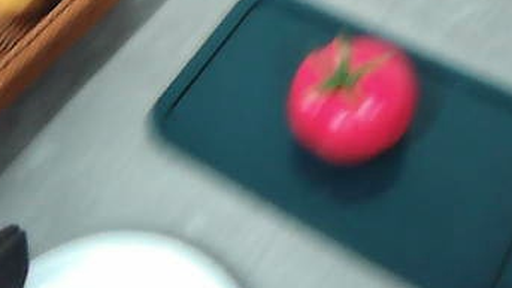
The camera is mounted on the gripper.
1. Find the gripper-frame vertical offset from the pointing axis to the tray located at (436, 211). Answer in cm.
down by 16.1 cm
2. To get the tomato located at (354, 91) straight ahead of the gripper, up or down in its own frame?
down
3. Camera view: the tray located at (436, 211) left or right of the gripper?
right
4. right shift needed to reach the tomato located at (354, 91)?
yep
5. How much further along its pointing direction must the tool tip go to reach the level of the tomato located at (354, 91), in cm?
27.5 cm
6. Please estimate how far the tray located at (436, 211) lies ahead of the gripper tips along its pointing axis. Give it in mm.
269 mm
